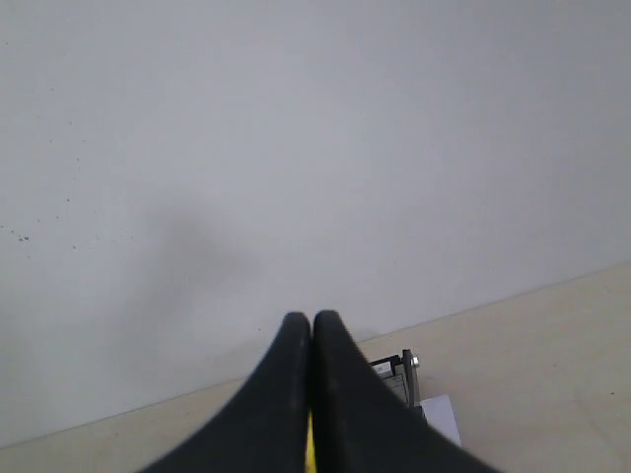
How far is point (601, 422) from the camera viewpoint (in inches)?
17.40

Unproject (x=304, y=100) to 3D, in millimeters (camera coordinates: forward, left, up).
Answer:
(624, 13, 149)

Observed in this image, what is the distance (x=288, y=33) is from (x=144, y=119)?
222 mm

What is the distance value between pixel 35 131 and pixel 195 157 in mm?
222

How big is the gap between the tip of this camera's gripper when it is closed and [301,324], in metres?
0.016

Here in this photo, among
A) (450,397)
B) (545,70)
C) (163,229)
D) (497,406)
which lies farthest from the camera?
(163,229)

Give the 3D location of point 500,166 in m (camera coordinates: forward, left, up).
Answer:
(0.631, -0.241, 0.064)

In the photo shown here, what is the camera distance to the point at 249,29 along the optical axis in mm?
603

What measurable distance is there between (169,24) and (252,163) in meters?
0.199

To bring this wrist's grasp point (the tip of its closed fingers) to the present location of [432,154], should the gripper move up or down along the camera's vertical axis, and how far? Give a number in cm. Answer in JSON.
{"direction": "up", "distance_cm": 11.2}

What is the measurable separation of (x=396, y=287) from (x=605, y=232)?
11.13 inches

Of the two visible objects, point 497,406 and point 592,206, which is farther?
point 592,206

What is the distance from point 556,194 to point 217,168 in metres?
0.449

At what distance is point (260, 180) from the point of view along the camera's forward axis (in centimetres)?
66.3

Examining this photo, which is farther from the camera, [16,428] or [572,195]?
[16,428]

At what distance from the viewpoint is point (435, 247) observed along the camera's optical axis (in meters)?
0.673

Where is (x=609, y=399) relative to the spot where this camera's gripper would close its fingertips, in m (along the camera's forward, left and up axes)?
(0.341, -0.279, -0.141)

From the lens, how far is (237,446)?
0.064 m

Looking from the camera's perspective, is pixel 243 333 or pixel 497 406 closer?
pixel 497 406

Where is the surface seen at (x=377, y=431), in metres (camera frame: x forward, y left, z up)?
(0.069, -0.009, -0.030)

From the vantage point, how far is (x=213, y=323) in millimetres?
740

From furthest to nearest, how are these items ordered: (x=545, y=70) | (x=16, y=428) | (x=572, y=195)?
(x=16, y=428) > (x=572, y=195) > (x=545, y=70)

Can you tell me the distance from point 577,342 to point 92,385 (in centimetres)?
71.1

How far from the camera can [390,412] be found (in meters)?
0.075

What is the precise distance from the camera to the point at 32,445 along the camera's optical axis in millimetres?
820

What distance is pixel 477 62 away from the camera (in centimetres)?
59.4

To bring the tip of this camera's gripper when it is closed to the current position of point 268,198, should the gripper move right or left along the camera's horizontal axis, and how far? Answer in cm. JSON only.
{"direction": "left", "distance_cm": 6.2}
